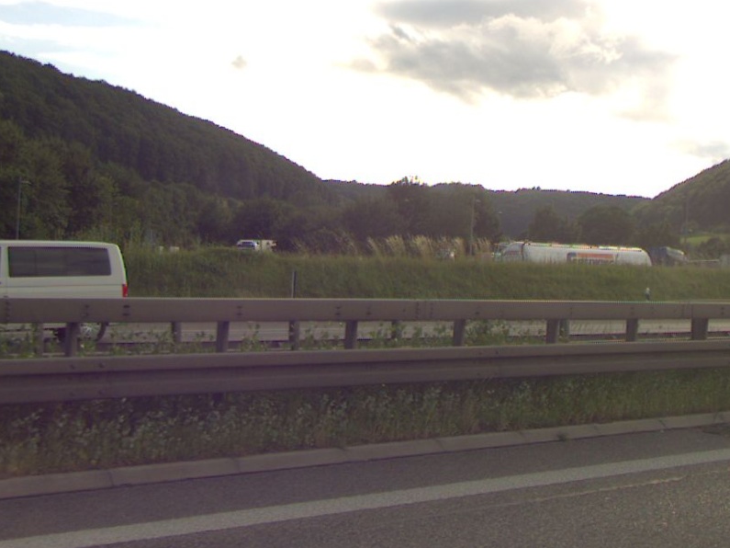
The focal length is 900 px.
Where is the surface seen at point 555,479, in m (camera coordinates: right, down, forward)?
(1.38, 1.45, 6.80)

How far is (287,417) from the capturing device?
7.54 metres

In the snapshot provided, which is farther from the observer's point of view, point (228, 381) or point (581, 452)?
point (581, 452)

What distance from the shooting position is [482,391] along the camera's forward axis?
28.8ft

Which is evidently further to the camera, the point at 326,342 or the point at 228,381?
the point at 326,342

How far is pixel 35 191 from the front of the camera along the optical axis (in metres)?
70.1

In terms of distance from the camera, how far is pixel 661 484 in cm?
677

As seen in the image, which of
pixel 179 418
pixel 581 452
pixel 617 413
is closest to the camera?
pixel 179 418

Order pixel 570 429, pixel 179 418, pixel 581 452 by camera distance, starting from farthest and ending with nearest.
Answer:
1. pixel 570 429
2. pixel 581 452
3. pixel 179 418

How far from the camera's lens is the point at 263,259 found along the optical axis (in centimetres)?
3250

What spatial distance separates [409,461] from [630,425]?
3.21m

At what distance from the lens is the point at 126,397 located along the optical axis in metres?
7.19

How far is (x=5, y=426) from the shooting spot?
257 inches

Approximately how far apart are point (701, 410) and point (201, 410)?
5790mm

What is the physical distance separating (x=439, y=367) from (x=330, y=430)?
1478 mm

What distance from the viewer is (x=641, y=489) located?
6.57 meters

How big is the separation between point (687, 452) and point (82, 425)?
503 centimetres

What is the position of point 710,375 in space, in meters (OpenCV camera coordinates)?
(4.07, 1.16, 11.19)

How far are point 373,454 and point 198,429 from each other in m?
1.44

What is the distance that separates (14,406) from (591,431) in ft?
17.1

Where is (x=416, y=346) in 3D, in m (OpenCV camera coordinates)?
(0.46, 0.64, 8.48)

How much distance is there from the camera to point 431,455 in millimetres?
7433

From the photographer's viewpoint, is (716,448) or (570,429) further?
(570,429)
